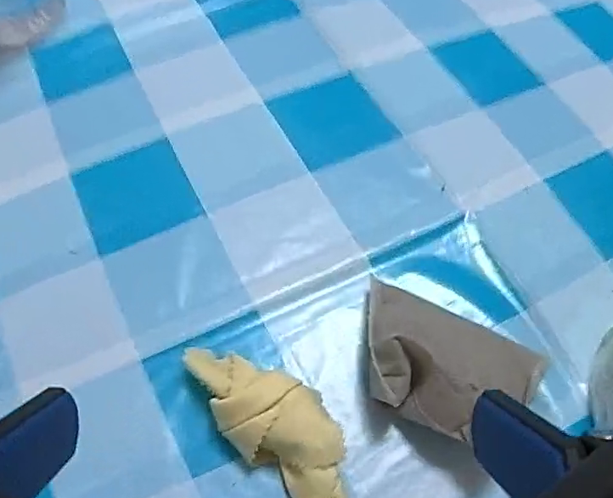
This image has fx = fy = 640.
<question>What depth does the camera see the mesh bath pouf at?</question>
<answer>There isn't a mesh bath pouf in this view.</answer>
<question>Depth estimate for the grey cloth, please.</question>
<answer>9.1 inches</answer>
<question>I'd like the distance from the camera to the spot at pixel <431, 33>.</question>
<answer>14.7 inches</answer>
